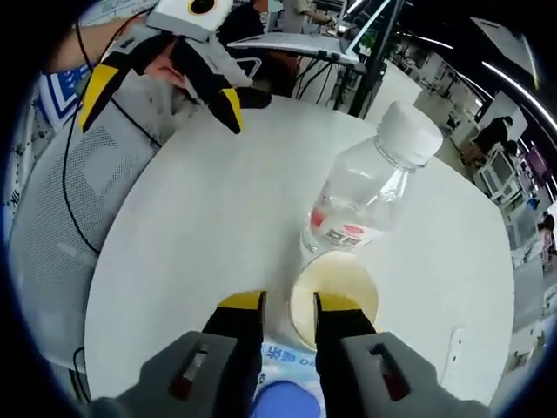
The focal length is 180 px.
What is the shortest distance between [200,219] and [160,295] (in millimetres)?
106

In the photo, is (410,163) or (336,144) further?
(336,144)

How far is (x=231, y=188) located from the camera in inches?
9.25

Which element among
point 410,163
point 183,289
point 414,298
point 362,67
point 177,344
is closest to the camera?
point 177,344

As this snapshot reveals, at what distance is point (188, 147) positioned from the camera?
0.263 m

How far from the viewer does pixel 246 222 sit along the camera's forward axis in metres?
0.215

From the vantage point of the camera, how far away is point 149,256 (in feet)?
0.566

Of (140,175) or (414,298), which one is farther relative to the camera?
(140,175)

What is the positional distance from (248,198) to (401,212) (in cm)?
24.0

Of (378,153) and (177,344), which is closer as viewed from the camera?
(177,344)

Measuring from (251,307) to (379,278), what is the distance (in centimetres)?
18.0

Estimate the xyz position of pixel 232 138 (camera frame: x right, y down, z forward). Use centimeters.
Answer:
(-9.2, -12.4, 28.3)

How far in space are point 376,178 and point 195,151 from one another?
272 mm

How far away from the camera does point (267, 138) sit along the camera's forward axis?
0.965ft

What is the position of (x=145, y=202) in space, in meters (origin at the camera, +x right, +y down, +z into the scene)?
(-0.202, -0.014, 0.205)

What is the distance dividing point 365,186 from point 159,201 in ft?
0.811

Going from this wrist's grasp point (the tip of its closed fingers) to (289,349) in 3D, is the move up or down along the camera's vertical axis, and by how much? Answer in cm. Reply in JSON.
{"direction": "down", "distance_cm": 7.5}

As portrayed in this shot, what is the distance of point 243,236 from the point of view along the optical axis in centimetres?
20.6

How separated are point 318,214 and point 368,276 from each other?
6.2cm

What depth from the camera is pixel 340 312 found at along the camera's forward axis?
0.272ft

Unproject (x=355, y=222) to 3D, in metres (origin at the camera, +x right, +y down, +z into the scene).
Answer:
(0.041, 0.006, 0.106)

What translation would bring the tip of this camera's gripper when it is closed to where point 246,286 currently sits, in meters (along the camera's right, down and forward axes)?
(-0.054, 0.023, 0.052)

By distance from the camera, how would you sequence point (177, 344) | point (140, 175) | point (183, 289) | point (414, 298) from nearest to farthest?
point (177, 344)
point (183, 289)
point (414, 298)
point (140, 175)

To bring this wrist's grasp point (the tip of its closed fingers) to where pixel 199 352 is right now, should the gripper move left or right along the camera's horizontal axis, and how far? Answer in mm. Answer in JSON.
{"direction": "left", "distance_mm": 44}

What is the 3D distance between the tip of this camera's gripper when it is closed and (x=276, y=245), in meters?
0.085

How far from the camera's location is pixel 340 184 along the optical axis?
10.8 centimetres

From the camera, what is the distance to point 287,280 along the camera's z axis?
0.189 meters
